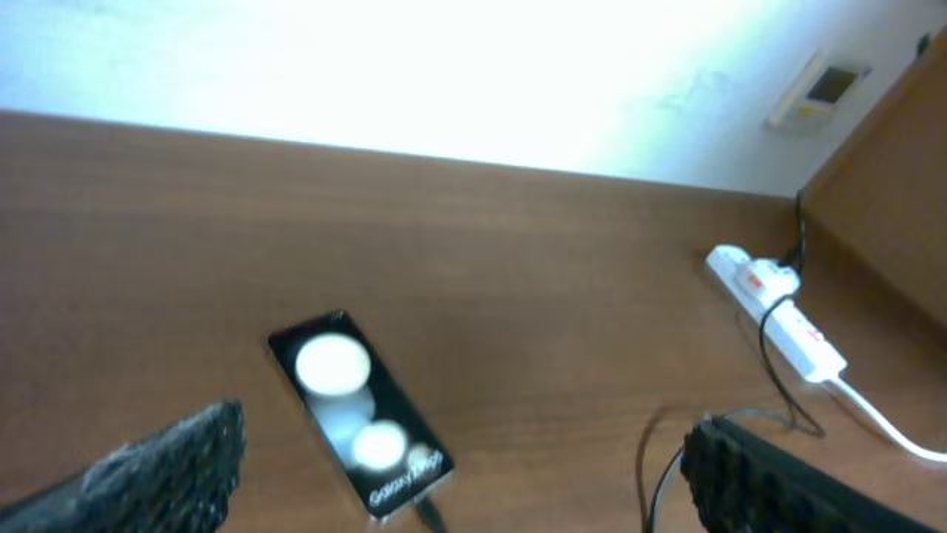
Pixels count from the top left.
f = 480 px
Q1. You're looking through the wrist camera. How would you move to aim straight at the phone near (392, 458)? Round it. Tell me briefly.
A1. Correction is 6 cm left and 20 cm down.

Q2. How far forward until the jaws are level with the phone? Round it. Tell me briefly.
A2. Around 17 cm forward.

